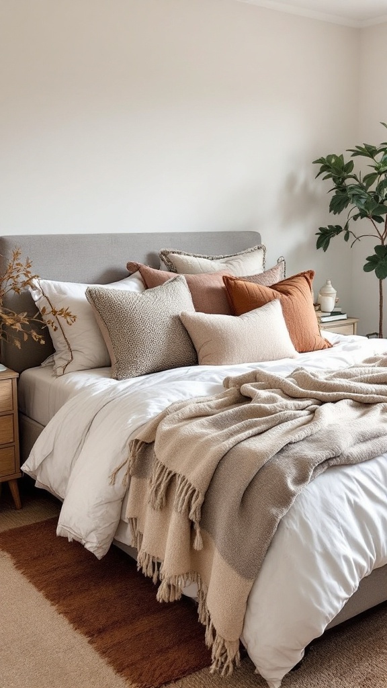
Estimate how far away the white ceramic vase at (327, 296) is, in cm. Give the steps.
Opposite edges: (329, 279), (325, 313)
Real size ≈ 22.9 cm
Size in pixels = √((329 - 325)² + (313 - 279)²) = 34 px
Focal length ≈ 680 px
Distance from the camera = focal length × real size / size in pixels = 680 × 22.9 / 34 = 458.0 cm
